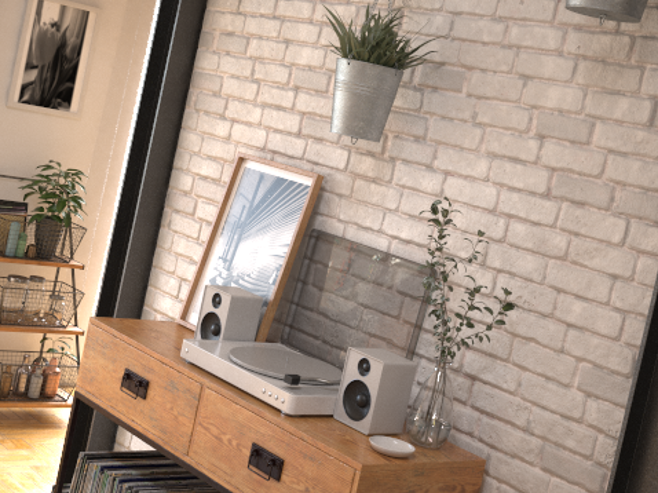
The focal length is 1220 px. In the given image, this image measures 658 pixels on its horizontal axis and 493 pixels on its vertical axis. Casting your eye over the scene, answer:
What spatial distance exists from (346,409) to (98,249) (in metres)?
3.59

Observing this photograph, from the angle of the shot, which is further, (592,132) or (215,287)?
(215,287)

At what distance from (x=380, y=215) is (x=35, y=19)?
3.11 meters

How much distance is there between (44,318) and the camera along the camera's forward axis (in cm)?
595

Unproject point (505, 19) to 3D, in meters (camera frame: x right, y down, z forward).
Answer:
(0.46, -0.60, 3.18)

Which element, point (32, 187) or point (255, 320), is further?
point (32, 187)

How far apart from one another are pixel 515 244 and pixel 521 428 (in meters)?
0.46

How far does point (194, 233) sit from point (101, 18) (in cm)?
242

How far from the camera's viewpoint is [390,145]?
3468 millimetres

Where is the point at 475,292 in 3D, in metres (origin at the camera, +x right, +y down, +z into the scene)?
(0.35, 0.11, 2.97)

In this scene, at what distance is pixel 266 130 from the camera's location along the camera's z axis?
12.8ft

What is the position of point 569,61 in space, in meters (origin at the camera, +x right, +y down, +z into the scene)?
(0.60, -0.46, 3.02)

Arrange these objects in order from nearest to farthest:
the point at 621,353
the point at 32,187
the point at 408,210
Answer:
the point at 621,353 < the point at 408,210 < the point at 32,187

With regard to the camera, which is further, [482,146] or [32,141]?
[32,141]

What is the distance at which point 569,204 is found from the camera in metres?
2.98

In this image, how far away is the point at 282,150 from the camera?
3.83 metres

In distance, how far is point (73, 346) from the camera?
21.3 ft

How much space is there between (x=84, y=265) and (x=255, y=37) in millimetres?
2397

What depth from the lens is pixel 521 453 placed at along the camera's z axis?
303cm

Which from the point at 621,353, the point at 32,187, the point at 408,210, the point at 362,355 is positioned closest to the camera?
the point at 621,353

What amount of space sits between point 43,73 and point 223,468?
3.41 m

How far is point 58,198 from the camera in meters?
5.98

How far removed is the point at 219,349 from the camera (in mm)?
3401
